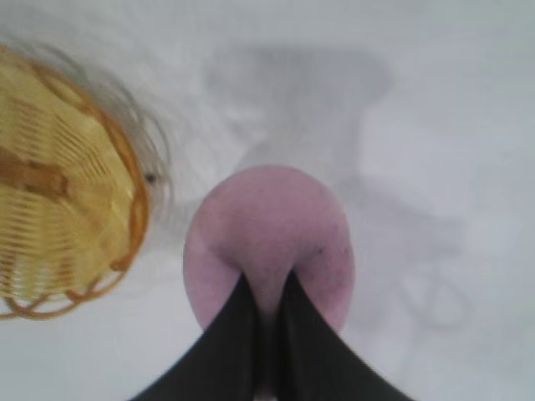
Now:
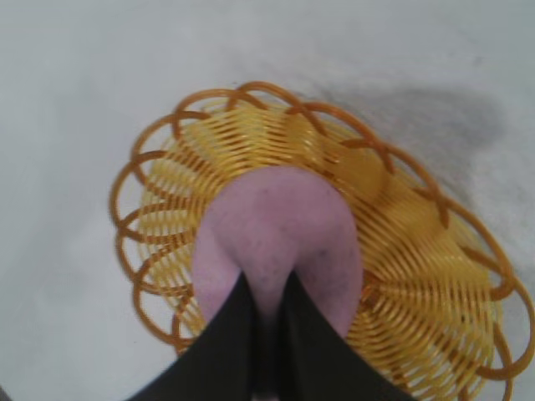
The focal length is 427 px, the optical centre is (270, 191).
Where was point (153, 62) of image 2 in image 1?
out of view
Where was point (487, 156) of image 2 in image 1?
[116, 41]
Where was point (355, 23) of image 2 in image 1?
out of view
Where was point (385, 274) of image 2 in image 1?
[62, 163]
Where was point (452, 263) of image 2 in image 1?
[88, 129]
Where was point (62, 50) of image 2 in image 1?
out of view
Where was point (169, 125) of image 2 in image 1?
out of view
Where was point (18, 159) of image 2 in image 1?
out of view
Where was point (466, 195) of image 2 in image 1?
[112, 78]
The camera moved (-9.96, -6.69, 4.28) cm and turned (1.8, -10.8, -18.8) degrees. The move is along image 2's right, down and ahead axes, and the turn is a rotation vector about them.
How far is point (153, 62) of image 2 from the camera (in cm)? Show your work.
In image 1: out of view, so can't triangulate
Estimated depth ≈ 23.3 cm
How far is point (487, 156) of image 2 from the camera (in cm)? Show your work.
In image 1: (116, 41)
Lens distortion: small
Without the rotation = (116, 41) rotated by (-1.8, 10.8, 18.8) degrees = (253, 34)
Parallax in x = 253 - 487 = -234 px
Pixels from centre = 253 - 270 = -17 px
Depth = (focal length × move right - pixels from centre × move ahead) / parallax = (427 × (-9.96) - (-17) × 4.28) / (-234) = (-4252.92 - (-72.76)) / (-234) = -4180.16 / (-234) = 17.9 cm
